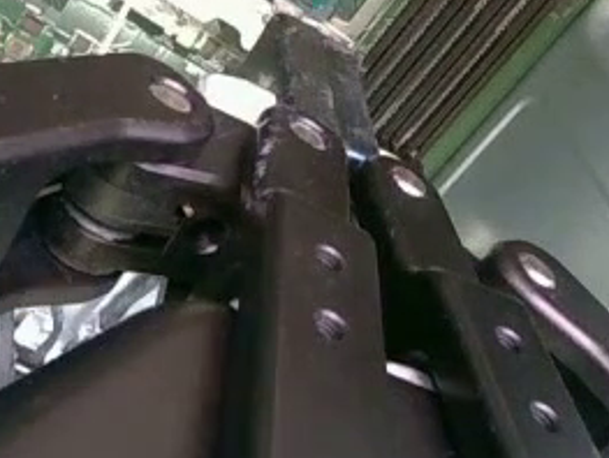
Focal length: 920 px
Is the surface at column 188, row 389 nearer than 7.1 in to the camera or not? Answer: yes
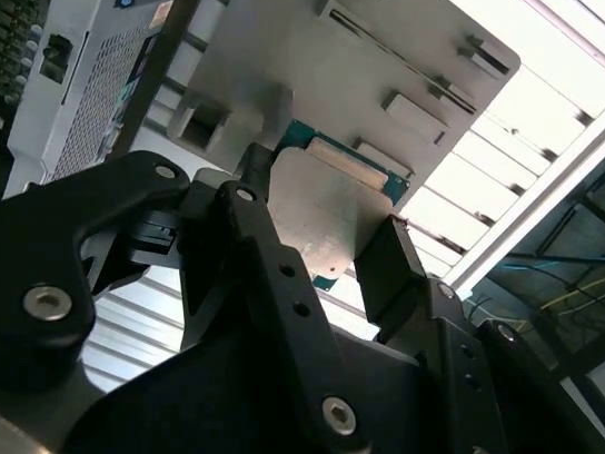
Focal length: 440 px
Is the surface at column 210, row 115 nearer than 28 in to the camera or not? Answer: yes
